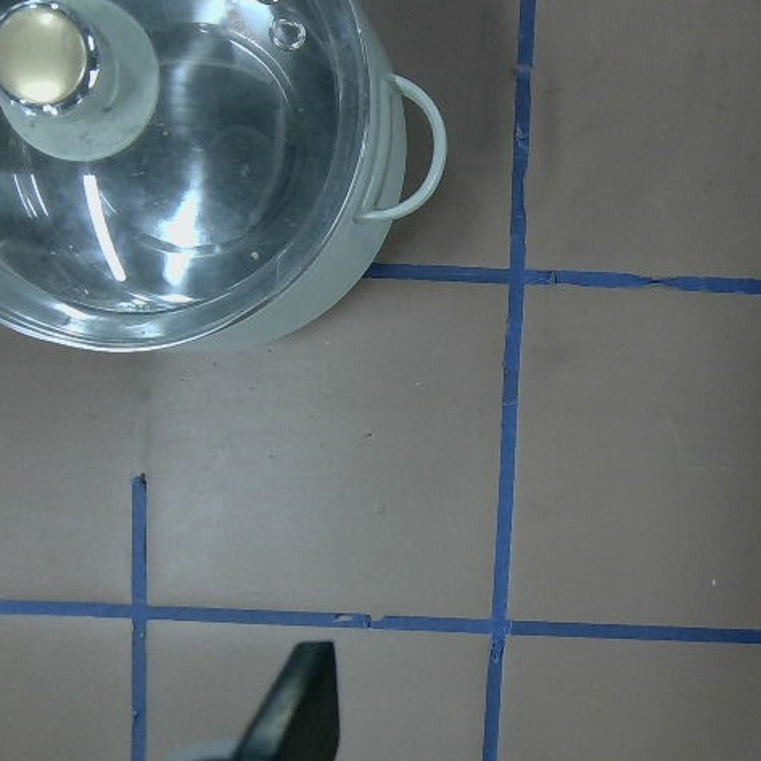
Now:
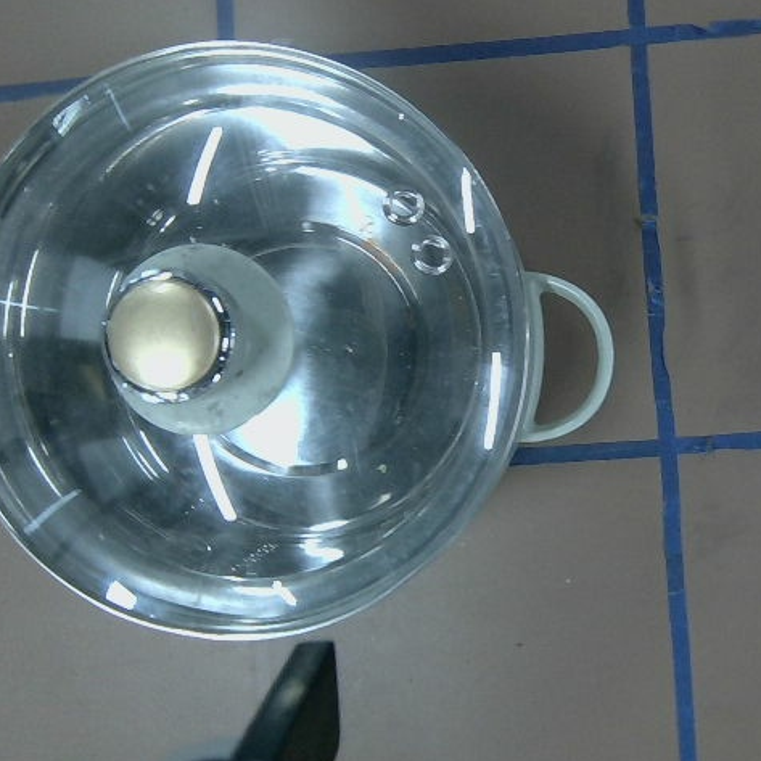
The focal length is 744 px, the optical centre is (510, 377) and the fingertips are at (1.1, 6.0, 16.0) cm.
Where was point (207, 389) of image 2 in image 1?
[73, 107]
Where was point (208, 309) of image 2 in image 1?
[80, 41]
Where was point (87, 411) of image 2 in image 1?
out of view
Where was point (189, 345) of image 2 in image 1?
[59, 65]
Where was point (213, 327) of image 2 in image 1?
[82, 55]
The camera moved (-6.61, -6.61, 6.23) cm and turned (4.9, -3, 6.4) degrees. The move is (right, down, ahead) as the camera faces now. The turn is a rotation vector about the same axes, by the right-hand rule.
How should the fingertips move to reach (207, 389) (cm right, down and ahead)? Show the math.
Match in image 1: (73, 107)
Lens distortion: small
Without the rotation = (73, 107) rotated by (-4.9, 3, -6.4) degrees = (111, 229)
Parallax in y = 229 - 389 = -160 px
Pixels from centre = 229 - 377 = -148 px
Depth = (focal length * move down - pixels from centre * move ahead) / parallax = (744 * (-6.61) - (-148) * 6.23) / (-160) = (-4917.84 - (-922.04)) / (-160) = -3995.8 / (-160) = 25.0 cm
Right of the camera = (x - centre x) * depth / focal length = (207 - 510) * 25.0 / 744 = -10.2 cm
Down from the camera = (y - centre y) * depth / focal length = (389 - 377) * 25.0 / 744 = 0.4 cm
From the fingertips = (right, down, depth) - fingertips = (-10.2, 0.4, 25.0) - (1.1, 6.0, 16.0) = (-11.3, -5.6, 9.0) cm
Between the fingers? no
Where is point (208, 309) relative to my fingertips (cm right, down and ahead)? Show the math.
Match in image 1: (80, 41)
Lens distortion: small
Without the rotation = (80, 41) rotated by (-4.9, 3, -6.4) degrees = (114, 167)
Parallax in y = 167 - 309 = -142 px
Pixels from centre = 167 - 377 = -210 px
Depth = (focal length * move down - pixels from centre * move ahead) / parallax = (744 * (-6.61) - (-210) * 6.23) / (-142) = (-4917.84 - (-1308.3)) / (-142) = -3609.54 / (-142) = 25.4 cm
Right of the camera = (x - centre x) * depth / focal length = (208 - 510) * 25.4 / 744 = -10.3 cm
Down from the camera = (y - centre y) * depth / focal length = (309 - 377) * 25.4 / 744 = -2.3 cm
From the fingertips = (right, down, depth) - fingertips = (-10.3, -2.3, 25.4) - (1.1, 6.0, 16.0) = (-11.4, -8.3, 9.4) cm
Between the fingers? no
